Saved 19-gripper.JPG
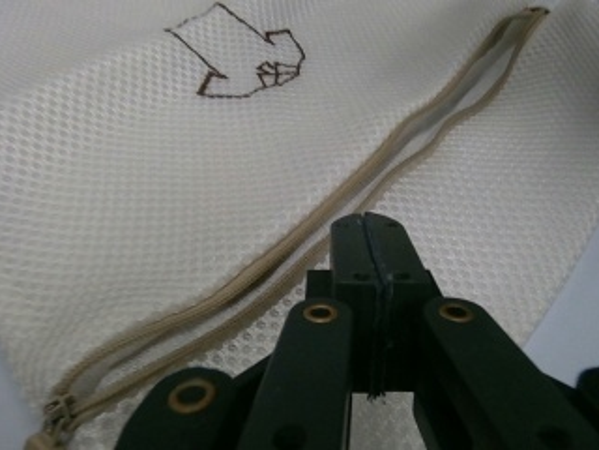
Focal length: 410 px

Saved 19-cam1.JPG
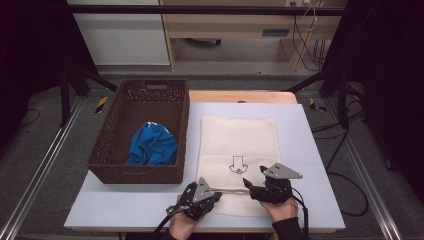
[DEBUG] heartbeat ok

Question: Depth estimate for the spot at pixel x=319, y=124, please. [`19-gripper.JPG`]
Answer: The image puts the spot at pixel x=319, y=124 at a depth of 164 mm.

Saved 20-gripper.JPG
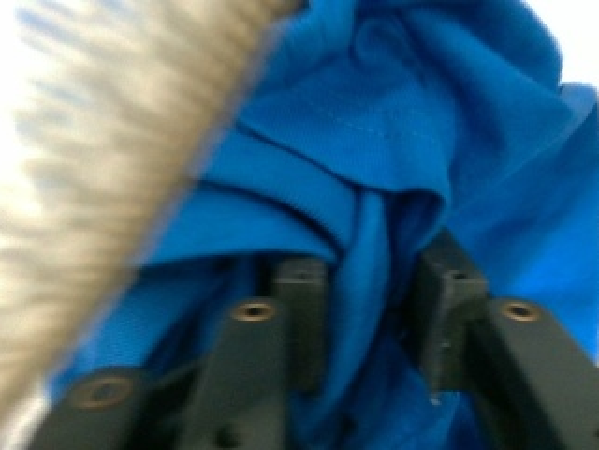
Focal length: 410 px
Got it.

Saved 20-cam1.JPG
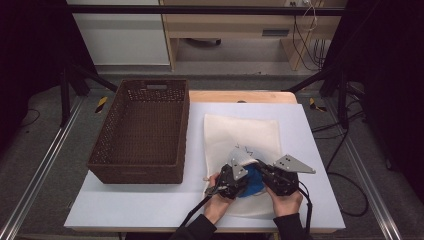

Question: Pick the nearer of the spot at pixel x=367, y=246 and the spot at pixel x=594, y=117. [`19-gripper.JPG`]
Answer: Of the spot at pixel x=367, y=246 and the spot at pixel x=594, y=117, the camera is closer to the spot at pixel x=367, y=246.

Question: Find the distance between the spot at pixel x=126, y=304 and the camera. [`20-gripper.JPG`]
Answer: From the lens, the spot at pixel x=126, y=304 is about 84 mm away.

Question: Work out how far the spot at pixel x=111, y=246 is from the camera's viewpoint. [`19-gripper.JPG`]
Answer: From where the picture was taken, the spot at pixel x=111, y=246 is about 131 mm away.

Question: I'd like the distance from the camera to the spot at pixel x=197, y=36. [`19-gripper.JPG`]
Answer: The estimated depth of the spot at pixel x=197, y=36 from the camera is 189 mm.

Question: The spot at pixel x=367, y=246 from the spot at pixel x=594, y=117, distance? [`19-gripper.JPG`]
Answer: The distance separating the spot at pixel x=367, y=246 and the spot at pixel x=594, y=117 is roughly 137 mm.

